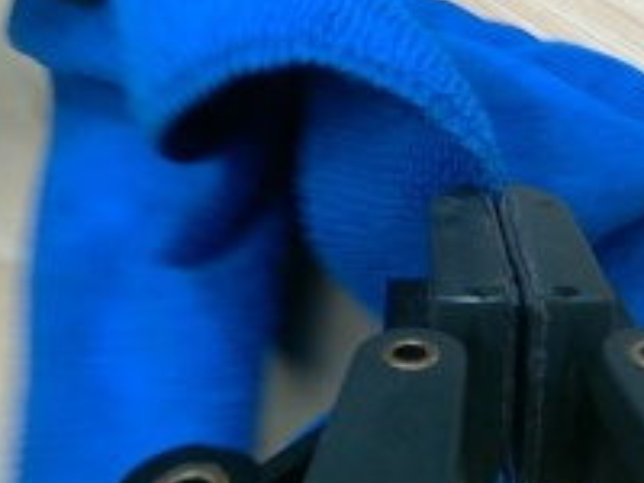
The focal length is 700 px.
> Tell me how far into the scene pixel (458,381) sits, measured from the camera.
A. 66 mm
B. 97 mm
A
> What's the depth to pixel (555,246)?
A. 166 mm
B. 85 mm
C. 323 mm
B
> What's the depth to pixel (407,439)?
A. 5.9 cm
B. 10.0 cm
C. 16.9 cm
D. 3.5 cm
A
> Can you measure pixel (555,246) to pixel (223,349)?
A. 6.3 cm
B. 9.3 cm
B
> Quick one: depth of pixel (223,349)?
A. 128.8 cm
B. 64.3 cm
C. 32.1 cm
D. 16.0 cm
D
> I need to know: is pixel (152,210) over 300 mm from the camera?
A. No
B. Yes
A
